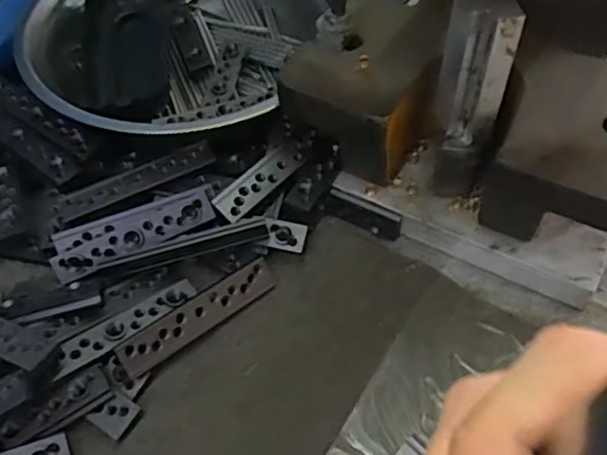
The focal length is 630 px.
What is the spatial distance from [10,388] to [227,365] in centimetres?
9.7

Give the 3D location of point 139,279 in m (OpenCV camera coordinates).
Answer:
(-0.087, 0.028, 0.337)

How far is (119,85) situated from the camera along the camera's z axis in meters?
0.397

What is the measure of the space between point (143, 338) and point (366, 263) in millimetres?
132

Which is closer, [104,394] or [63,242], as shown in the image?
[104,394]

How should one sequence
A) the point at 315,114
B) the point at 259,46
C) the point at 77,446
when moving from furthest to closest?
the point at 259,46, the point at 315,114, the point at 77,446

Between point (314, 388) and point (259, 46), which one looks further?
point (259, 46)

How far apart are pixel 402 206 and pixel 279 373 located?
114 millimetres

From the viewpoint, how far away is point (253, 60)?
0.435 meters

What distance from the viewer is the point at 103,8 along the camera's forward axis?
1.414 ft

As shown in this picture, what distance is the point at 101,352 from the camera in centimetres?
30.3

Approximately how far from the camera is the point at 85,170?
1.220 feet

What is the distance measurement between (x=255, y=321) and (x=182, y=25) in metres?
0.223

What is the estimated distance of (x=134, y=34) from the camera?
1.400 feet

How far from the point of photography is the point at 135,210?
1.130 ft

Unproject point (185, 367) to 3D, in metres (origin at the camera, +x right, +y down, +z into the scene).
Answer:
(-0.058, 0.069, 0.312)

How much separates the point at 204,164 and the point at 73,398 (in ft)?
0.459

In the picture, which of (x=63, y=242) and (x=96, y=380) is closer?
(x=96, y=380)

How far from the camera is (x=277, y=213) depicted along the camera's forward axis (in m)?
0.356

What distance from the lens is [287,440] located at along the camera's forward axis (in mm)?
289

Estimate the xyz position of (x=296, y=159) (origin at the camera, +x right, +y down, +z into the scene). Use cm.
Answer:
(-0.4, -3.8, 36.0)

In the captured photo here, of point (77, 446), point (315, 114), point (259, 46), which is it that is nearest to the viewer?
point (77, 446)

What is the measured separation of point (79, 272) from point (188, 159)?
0.086 meters
